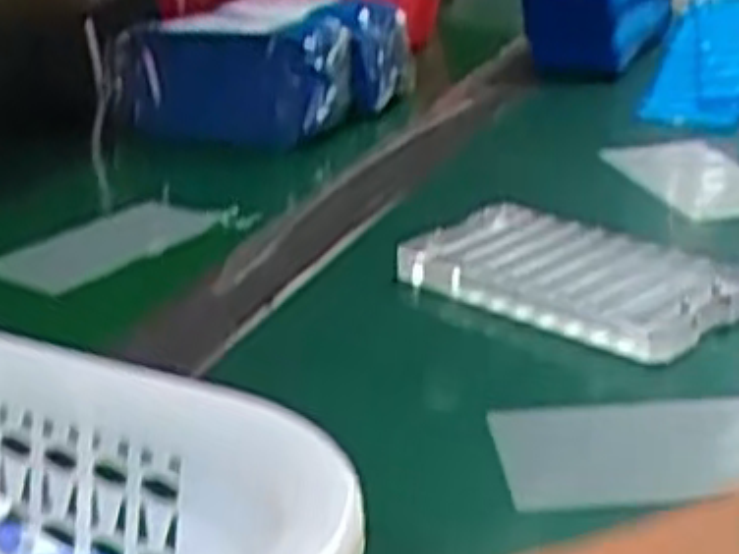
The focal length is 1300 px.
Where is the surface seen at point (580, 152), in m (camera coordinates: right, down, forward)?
(0.105, -0.062, 0.653)

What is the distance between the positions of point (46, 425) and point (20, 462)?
1.2 cm

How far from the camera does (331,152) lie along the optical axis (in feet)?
2.291

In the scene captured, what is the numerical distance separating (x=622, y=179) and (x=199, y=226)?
0.663 ft

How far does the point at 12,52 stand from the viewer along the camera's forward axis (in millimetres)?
1406

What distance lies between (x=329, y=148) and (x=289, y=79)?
0.138ft

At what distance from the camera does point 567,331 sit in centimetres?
47.5

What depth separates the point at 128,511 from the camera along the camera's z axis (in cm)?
26.2

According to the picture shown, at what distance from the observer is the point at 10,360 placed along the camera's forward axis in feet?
0.906

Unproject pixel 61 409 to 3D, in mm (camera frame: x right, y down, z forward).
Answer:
(-64, 27, 267)

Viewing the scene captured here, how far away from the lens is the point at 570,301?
47.5cm

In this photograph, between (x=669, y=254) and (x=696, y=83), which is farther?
(x=696, y=83)

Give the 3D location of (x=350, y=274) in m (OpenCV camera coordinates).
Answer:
(-0.007, -0.001, 0.511)

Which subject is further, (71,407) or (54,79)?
(54,79)

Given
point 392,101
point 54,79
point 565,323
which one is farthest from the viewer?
point 54,79

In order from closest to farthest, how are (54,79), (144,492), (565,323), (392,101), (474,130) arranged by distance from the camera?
(144,492) < (565,323) < (474,130) < (392,101) < (54,79)

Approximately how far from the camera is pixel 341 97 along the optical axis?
2.299 ft

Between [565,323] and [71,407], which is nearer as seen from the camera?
[71,407]

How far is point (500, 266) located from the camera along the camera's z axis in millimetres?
496

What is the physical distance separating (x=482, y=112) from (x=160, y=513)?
476 millimetres

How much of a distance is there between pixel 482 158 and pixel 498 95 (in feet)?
0.213

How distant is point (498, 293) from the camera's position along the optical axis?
1.614 feet

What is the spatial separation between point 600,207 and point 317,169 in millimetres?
149
